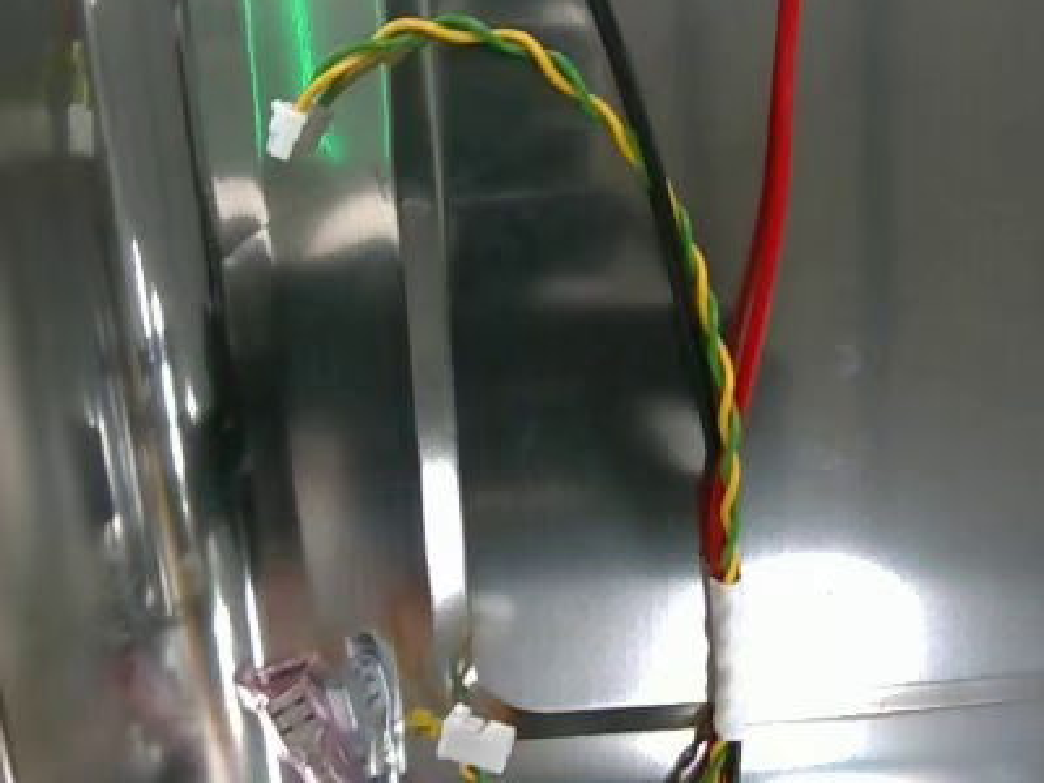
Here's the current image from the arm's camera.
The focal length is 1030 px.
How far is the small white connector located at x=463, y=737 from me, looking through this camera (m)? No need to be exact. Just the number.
0.14
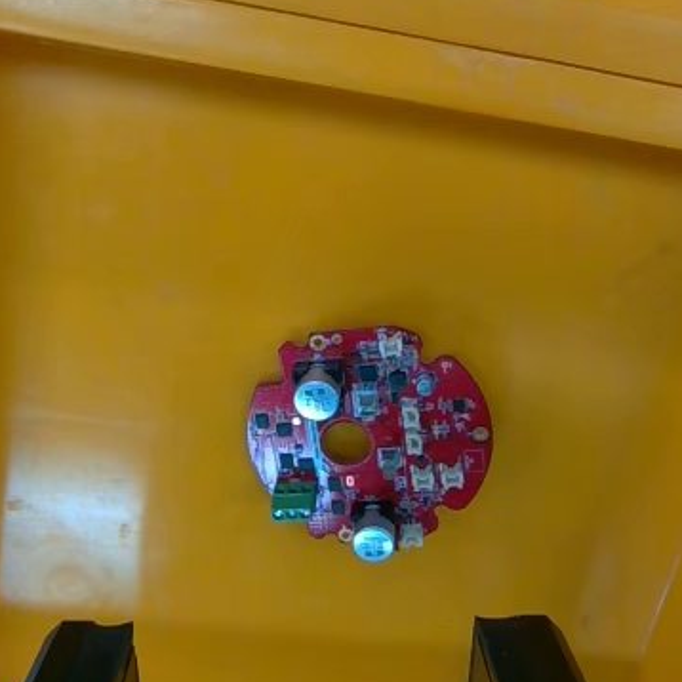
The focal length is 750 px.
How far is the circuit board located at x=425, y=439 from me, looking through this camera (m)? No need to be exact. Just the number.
0.28
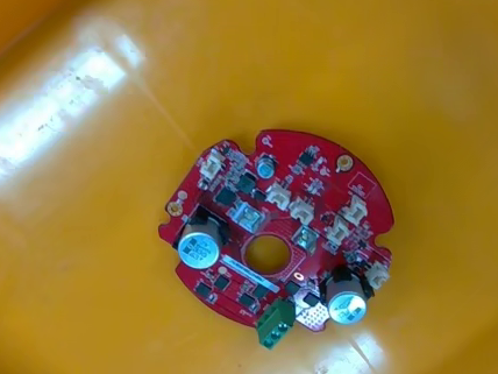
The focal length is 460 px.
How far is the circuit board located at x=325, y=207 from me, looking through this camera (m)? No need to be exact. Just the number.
0.18
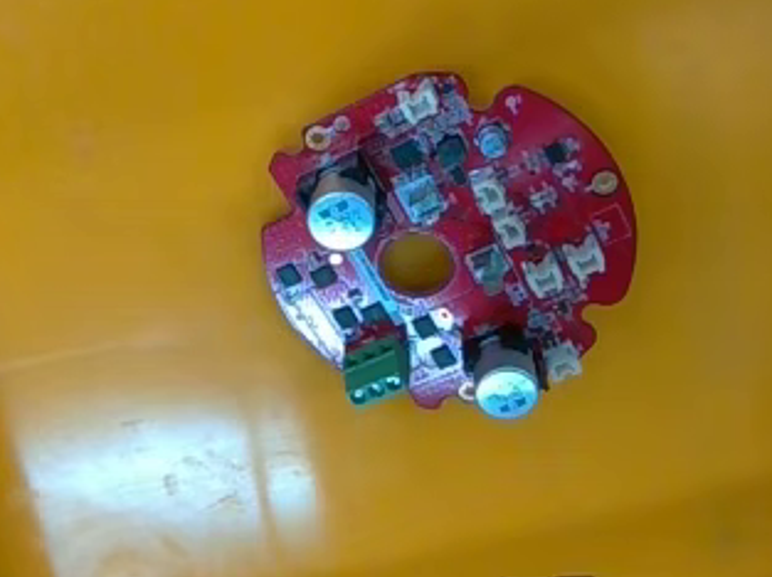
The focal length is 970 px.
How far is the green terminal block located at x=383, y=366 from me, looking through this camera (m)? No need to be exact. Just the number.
0.25
